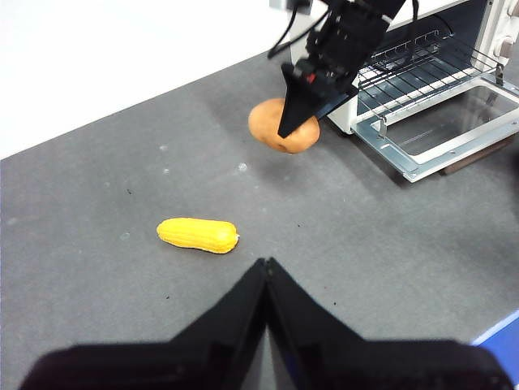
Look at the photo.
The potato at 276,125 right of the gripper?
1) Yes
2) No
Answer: 1)
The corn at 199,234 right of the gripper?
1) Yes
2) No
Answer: 2)
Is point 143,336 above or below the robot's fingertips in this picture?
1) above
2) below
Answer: 2)
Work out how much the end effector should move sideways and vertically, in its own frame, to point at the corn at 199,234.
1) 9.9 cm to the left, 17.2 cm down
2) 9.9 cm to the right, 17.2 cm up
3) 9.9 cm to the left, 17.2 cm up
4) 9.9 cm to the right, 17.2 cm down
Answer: 1)
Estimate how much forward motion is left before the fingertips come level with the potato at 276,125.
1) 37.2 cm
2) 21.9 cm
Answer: 1)
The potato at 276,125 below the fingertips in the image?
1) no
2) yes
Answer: 1)
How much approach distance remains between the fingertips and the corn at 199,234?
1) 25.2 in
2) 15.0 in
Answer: 2)
